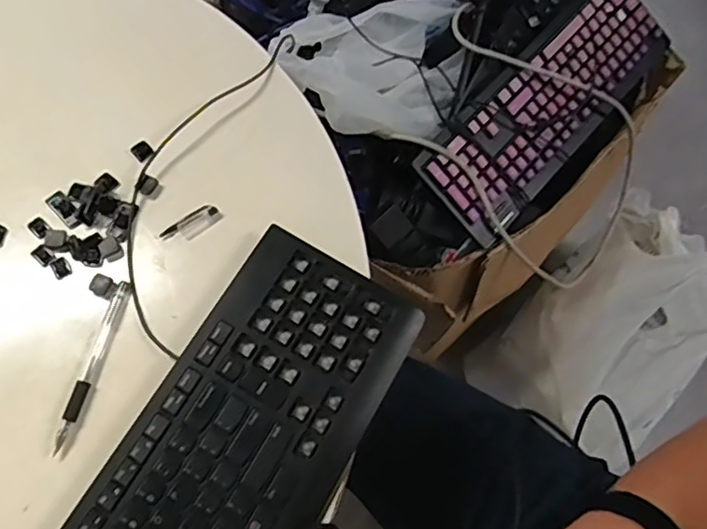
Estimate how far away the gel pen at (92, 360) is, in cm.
45.7
